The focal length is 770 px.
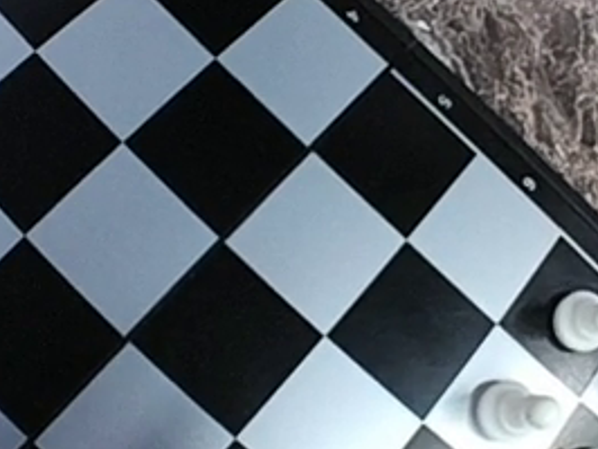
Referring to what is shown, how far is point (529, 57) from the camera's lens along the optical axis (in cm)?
22.7

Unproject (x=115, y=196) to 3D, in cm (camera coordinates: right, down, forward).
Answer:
(-4.2, -0.6, 17.3)

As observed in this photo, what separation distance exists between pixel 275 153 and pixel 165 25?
0.042m

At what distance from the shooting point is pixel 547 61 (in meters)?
0.229

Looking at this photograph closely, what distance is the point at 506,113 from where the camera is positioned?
221 millimetres

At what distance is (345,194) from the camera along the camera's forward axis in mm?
186

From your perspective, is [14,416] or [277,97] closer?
[14,416]

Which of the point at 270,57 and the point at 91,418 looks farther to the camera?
the point at 270,57

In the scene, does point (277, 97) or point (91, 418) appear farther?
point (277, 97)

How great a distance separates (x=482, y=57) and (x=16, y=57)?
0.133 metres

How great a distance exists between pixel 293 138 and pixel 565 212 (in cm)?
7.6

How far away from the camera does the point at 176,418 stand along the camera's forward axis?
0.166m

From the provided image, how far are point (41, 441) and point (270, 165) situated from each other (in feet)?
0.273

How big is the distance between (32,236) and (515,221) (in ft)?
0.392

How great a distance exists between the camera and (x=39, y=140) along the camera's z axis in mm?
172

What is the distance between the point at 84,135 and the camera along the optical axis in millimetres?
175

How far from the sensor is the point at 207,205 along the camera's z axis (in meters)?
0.178

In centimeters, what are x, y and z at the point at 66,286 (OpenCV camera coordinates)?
(-5.2, 1.4, 16.7)

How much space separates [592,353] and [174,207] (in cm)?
11.4

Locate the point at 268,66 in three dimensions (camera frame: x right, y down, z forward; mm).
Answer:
(-8, -39, 189)

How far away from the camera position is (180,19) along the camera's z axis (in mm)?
186
